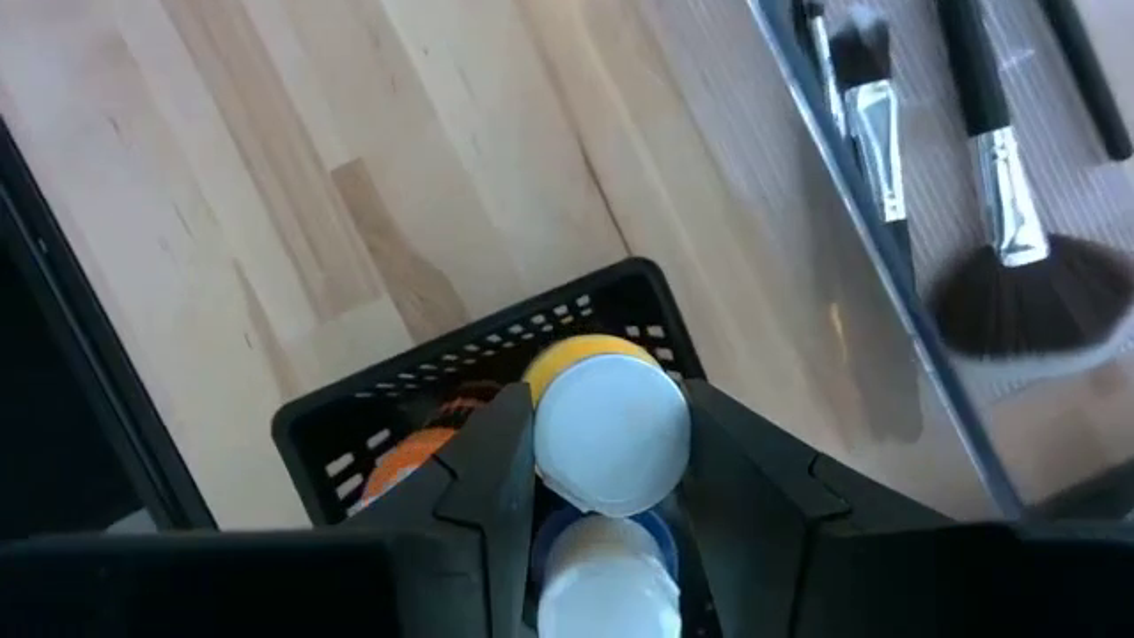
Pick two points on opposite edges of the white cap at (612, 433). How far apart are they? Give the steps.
Real size: about 2.7 cm
Opposite edges: (612, 355), (612, 516)
Size in pixels = 516 - 355 = 161 px
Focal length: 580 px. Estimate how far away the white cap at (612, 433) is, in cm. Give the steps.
Depth = focal length * real size / size in pixels = 580 * 2.7 / 161 = 9.7 cm
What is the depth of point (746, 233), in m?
0.204
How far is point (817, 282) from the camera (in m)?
0.203
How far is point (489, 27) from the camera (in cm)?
20.2
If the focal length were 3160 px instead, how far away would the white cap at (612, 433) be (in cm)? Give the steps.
Depth = focal length * real size / size in pixels = 3160 * 2.7 / 161 = 53.0 cm
